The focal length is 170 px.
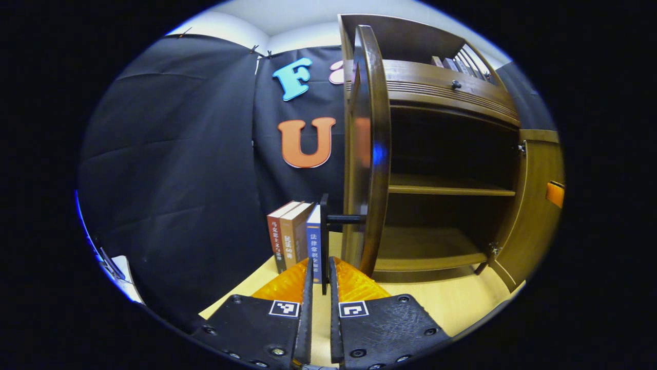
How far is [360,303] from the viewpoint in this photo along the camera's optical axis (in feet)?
0.20

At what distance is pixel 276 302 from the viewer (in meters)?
0.06

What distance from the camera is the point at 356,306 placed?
0.06 m

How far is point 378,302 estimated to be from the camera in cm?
6.1

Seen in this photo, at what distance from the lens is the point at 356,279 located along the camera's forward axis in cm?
9.5

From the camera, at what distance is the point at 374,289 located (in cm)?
8.0

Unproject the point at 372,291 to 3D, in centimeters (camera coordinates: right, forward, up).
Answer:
(2.8, 7.8, -7.3)

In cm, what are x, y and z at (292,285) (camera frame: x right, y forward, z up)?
(-2.3, 8.7, -7.4)

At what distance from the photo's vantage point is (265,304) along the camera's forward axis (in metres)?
0.06

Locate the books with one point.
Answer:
(297,236)

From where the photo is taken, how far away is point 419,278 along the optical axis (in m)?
0.33
